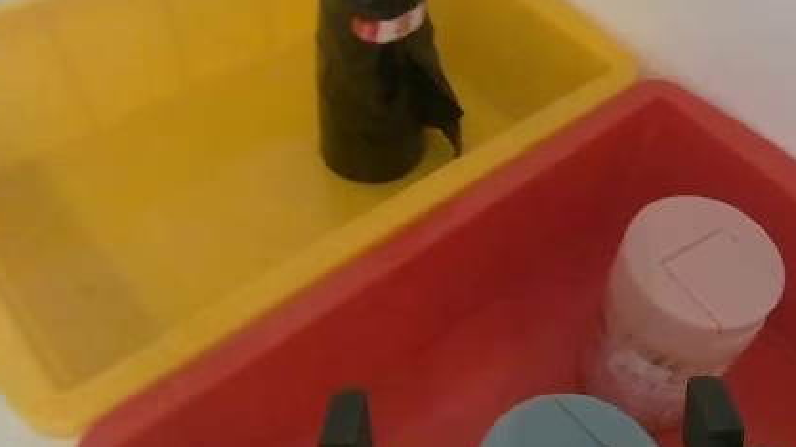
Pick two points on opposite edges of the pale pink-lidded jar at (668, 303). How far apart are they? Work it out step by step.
Real size ≈ 4.8 cm
Edges: (610, 268), (745, 351)
Apparent size = √((745 − 610)² + (351 − 268)²) = 158 px
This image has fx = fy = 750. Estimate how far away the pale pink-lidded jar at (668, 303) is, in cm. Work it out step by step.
Depth = focal length × real size ÷ apparent size = 750 × 4.8 ÷ 158 = 22.8 cm
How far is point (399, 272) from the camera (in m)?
0.231
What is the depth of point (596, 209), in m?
0.306
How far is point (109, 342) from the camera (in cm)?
27.6
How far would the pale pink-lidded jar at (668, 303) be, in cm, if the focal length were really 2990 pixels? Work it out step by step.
Depth = focal length × real size ÷ apparent size = 2990 × 4.8 ÷ 158 = 90.8 cm
